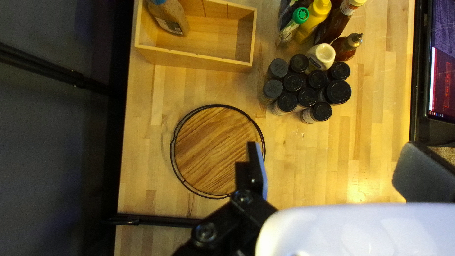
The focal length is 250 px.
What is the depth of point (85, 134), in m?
0.75
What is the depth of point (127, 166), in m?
0.68
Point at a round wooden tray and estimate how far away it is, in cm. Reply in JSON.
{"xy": [214, 131], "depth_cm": 64.8}
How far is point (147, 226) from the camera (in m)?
0.67
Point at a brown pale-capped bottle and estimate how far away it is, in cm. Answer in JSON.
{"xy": [345, 44], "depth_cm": 53.6}
